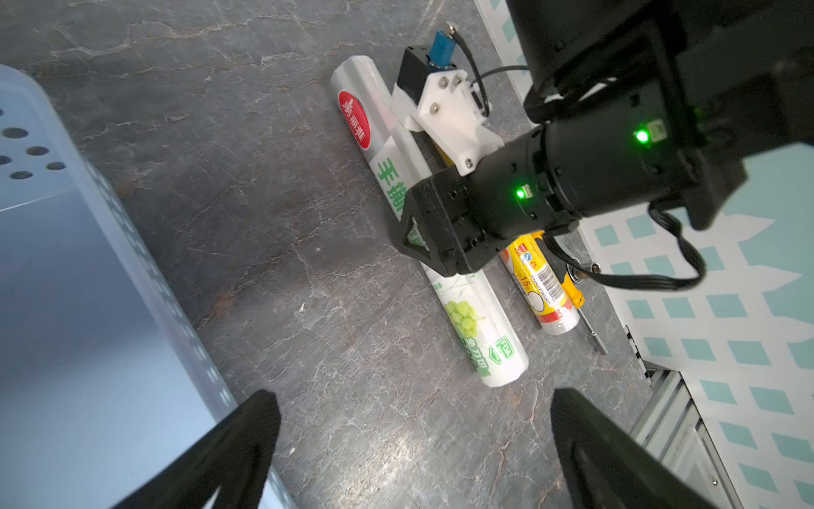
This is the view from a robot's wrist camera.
Question: If the end effector travels 9 centimetres straight along where it's pointed, does it stop short of the yellow-handled screwdriver at (577, 291)?
A) Yes
B) No
Answer: A)

Question: Does the end effector have to travel left to line up with the yellow roll at (541, 291)?
A) No
B) Yes
Answer: A)

Question: Along the line the hand is pointing, how far ahead of the fingertips does the yellow roll at (541, 291) lie?
A) 18.7 centimetres
B) 10.1 centimetres
Answer: A)

Question: Where is the yellow-handled screwdriver at (577, 291) left-right relative to the gripper fingers, and how far?
A) 19.9 centimetres to the left
B) 19.9 centimetres to the right
Answer: B)

